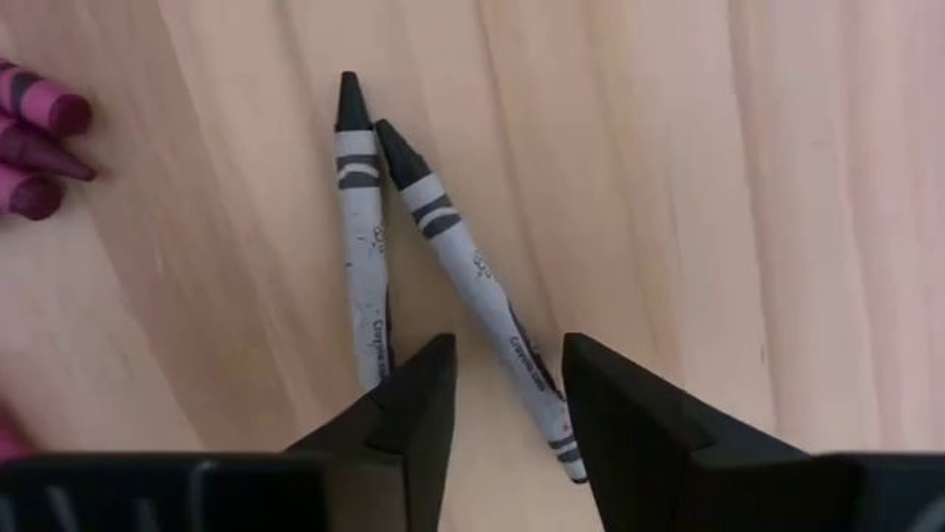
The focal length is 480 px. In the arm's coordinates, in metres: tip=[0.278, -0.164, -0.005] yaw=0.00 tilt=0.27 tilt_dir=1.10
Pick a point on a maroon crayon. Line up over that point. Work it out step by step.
Maroon crayon: at (37, 101)
Spot straight below the gripper: (517, 350)
Gap right in the picture ≈ -0.091 m
Gap up in the picture ≈ 0.051 m
Picture right, in the arm's axes = (cos(yaw), sin(yaw)) = (cos(0.00), sin(0.00)) = (1.000, 0.000)
Picture up, in the arm's axes = (-sin(yaw), cos(yaw)) = (0.000, 1.000)
Move = gap right · picture right + gap up · picture up = -0.091 · (1.000, 0.000) + 0.051 · (0.000, 1.000) = (-0.091, 0.051) m
New position = tip + move = (0.278, -0.164) + (-0.091, 0.051) = (0.187, -0.113) m
Length of the move = √((-0.091)² + 0.051²) = 0.104 m
Lined up before moving (within 0.02 m)? 0.104 ≥ 0.02, so no
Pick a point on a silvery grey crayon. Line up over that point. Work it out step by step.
Silvery grey crayon: at (356, 145)
Spot straight below the gripper: (517, 350)
Gap right in the picture ≈ -0.035 m
Gap up in the picture ≈ 0.044 m
Picture right, in the arm's axes = (cos(yaw), sin(yaw)) = (cos(0.00), sin(0.00)) = (1.000, 0.000)
Picture up, in the arm's axes = (-sin(yaw), cos(yaw)) = (0.000, 1.000)
Move = gap right · picture right + gap up · picture up = -0.035 · (1.000, 0.000) + 0.044 · (0.000, 1.000) = (-0.035, 0.044) m
New position = tip + move = (0.278, -0.164) + (-0.035, 0.044) = (0.243, -0.120) m
Length of the move = √((-0.035)² + 0.044²) = 0.056 m
Lined up before moving (within 0.02 m)? 0.056 ≥ 0.02, so no
